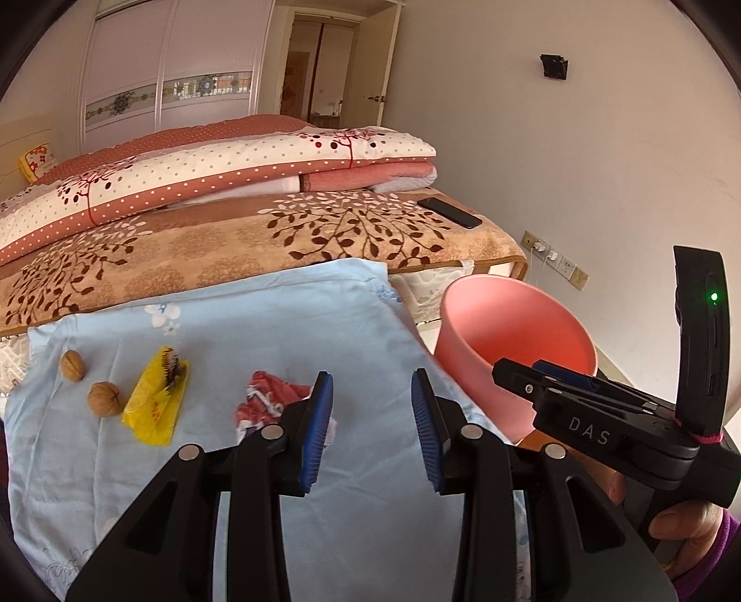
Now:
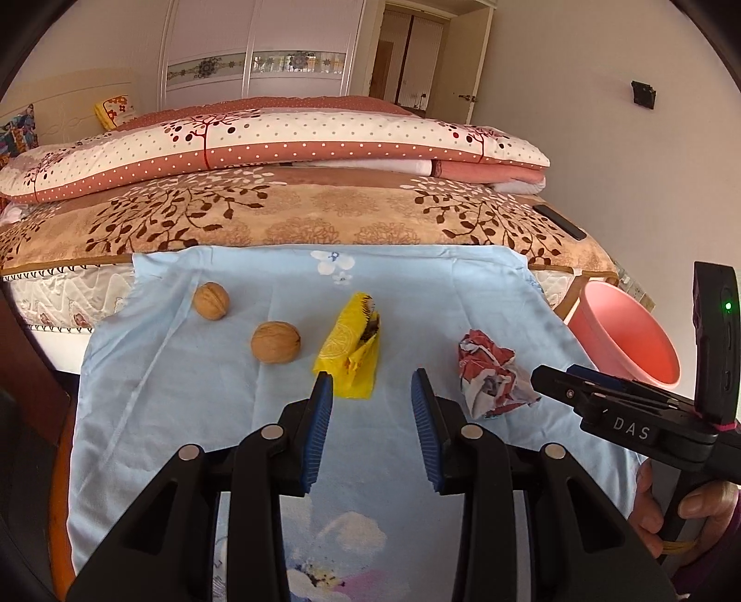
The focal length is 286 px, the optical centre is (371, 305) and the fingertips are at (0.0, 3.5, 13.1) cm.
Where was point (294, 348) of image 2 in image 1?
[111, 404]
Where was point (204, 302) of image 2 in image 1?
[65, 369]
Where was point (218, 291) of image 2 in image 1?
[73, 358]
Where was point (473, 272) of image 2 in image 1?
[304, 297]
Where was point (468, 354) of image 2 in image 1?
[248, 400]
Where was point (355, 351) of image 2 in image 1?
[160, 401]
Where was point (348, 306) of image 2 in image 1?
[152, 362]
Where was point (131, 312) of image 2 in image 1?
[27, 381]
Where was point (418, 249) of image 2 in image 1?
[246, 283]
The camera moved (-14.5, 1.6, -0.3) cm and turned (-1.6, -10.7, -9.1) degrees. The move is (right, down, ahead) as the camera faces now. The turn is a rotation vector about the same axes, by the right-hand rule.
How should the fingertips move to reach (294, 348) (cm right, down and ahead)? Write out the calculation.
Match in image 1: (111, 404)
Lens distortion: too large to triangulate
Depth by eye ≈ 20.4 cm
Right of the camera ≈ -5.7 cm
Down from the camera ≈ 3.2 cm
Offset = (right, down, depth) - fingertips = (-5.7, 3.2, 20.4) - (0.0, 3.5, 13.1) = (-5.7, -0.3, 7.3) cm
Would the fingertips close on that exact spot? no
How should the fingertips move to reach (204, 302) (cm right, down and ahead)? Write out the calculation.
Match in image 1: (65, 369)
Lens distortion: too large to triangulate
Depth by eye ≈ 22.1 cm
Right of the camera ≈ -14.8 cm
Down from the camera ≈ -0.3 cm
Offset = (right, down, depth) - fingertips = (-14.8, -0.3, 22.1) - (0.0, 3.5, 13.1) = (-14.8, -3.8, 9.0) cm
Would the fingertips close on that exact spot? no
